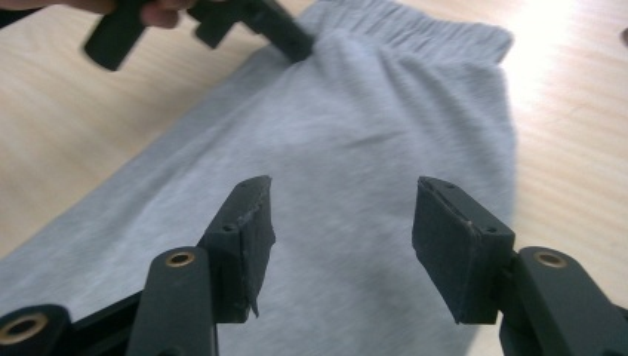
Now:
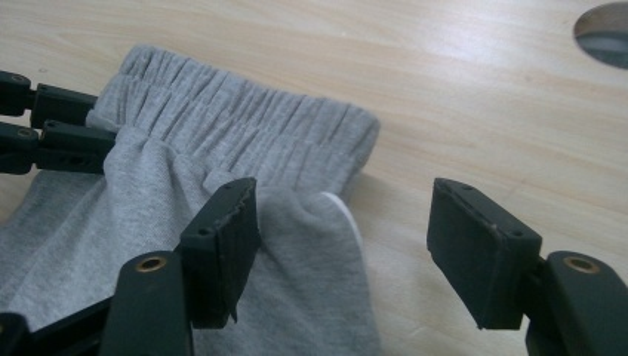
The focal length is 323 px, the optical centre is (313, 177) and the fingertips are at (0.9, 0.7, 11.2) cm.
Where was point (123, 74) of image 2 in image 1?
[325, 1]
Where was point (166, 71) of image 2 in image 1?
[361, 2]
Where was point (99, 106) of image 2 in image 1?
[303, 17]
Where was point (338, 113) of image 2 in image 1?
[490, 31]
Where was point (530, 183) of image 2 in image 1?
[587, 105]
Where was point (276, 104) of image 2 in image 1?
[444, 25]
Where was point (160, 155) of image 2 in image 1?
[362, 42]
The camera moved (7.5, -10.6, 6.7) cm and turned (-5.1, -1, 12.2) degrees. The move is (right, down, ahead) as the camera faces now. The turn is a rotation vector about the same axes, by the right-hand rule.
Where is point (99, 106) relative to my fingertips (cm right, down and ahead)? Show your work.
Match in image 1: (303, 17)
Lens distortion: small
Without the rotation = (303, 17) rotated by (5.1, 1, -12.2) degrees = (270, -15)
Parallax in x = 270 - 99 = 171 px
Pixels from centre = 270 - 313 = -43 px
Depth = (focal length * move right - pixels from centre * move ahead) / parallax = (323 * 7.5 - (-43) * 6.7) / 171 = (2422.5 - (-288.1)) / 171 = 2710.6 / 171 = 15.9 cm
Right of the camera = (x - centre x) * depth / focal length = (99 - 313) * 15.9 / 323 = -10.5 cm
Down from the camera = (y - centre y) * depth / focal length = (106 - 177) * 15.9 / 323 = -3.5 cm
From the fingertips = (right, down, depth) - fingertips = (-10.5, -3.5, 15.9) - (0.9, 0.7, 11.2) = (-11.4, -4.2, 4.7) cm
Between the fingers? no
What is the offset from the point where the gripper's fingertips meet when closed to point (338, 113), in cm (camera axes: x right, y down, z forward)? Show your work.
Match in image 1: (490, 31)
Lens distortion: small
Without the rotation = (490, 31) rotated by (5.1, 1, -12.2) degrees = (466, -44)
Parallax in y = -44 - 113 = -157 px
Pixels from centre = -44 - 177 = -221 px
Depth = (focal length * move down - pixels from centre * move ahead) / parallax = (323 * (-10.6) - (-221) * 6.7) / (-157) = (-3423.8 - (-1480.7)) / (-157) = -1943.1 / (-157) = 12.4 cm
Right of the camera = (x - centre x) * depth / focal length = (338 - 313) * 12.4 / 323 = 1.0 cm
Down from the camera = (y - centre y) * depth / focal length = (113 - 177) * 12.4 / 323 = -2.5 cm
From the fingertips = (right, down, depth) - fingertips = (1.0, -2.5, 12.4) - (0.9, 0.7, 11.2) = (0.1, -3.2, 1.2) cm
Between the fingers? no
